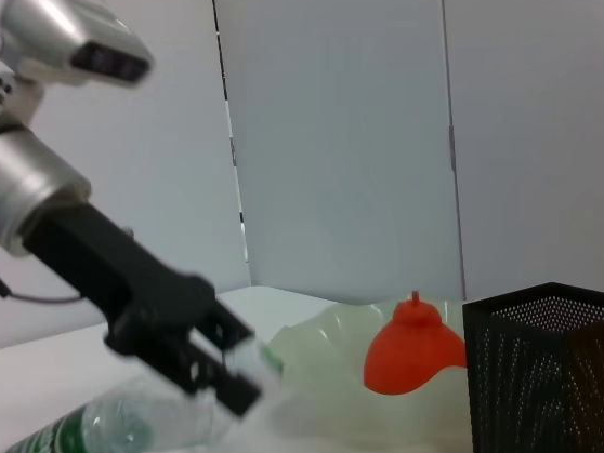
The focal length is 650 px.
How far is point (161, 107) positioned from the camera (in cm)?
91.7

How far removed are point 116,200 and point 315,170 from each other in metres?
0.272

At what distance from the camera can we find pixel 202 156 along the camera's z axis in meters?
0.957

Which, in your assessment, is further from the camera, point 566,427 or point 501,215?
point 501,215

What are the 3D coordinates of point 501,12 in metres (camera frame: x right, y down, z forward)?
(0.184, -0.198, 0.604)

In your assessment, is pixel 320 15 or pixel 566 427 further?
pixel 320 15

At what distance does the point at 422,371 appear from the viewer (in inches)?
18.51

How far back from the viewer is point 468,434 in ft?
1.420

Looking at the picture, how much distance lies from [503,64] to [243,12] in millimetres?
423

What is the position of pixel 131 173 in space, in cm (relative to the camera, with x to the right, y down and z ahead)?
(-23.1, -7.2, 90.0)

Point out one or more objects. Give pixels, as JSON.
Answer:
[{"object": "bottle", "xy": [89, 449]}]

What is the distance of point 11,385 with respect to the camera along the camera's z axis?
0.671 meters

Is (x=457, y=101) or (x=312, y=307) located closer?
(x=457, y=101)

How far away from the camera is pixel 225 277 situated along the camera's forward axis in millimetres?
991

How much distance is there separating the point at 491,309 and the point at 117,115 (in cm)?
65.2

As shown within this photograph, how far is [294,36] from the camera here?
83.3cm

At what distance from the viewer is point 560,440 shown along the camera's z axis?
320 millimetres

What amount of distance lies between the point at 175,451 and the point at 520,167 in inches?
16.37
